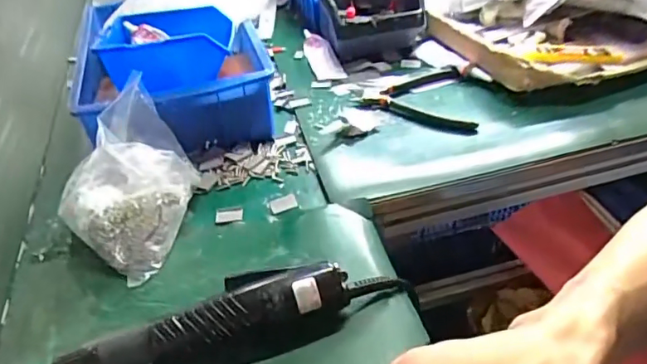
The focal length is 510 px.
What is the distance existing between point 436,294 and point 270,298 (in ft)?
2.698

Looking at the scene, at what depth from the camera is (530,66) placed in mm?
546

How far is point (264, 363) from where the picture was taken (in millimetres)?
354

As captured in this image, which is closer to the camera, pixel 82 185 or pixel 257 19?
pixel 82 185

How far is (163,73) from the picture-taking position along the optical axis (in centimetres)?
47.8

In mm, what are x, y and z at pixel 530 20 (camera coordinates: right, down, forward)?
(243, -190, 599)

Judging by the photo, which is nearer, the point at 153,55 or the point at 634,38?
the point at 153,55

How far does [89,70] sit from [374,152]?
0.305m

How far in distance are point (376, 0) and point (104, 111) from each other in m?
0.357

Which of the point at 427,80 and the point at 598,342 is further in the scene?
the point at 427,80

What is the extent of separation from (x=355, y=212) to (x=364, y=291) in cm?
9.7

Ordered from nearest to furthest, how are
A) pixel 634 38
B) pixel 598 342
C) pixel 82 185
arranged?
pixel 598 342
pixel 82 185
pixel 634 38

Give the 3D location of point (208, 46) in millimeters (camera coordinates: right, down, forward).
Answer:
(-109, -128, 477)

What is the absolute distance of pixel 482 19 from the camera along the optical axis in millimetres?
651

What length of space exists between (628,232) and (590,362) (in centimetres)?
17.6

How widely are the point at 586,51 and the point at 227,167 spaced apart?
416 millimetres

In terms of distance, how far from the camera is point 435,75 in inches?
24.11

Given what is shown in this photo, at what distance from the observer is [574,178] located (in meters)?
0.524

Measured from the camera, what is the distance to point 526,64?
1.801 feet

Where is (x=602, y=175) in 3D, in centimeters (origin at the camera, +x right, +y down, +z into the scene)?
(28.9, -0.7, 53.7)

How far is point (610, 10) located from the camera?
60.1cm

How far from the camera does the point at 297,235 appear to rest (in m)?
0.437

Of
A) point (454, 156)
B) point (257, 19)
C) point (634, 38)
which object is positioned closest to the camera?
point (454, 156)
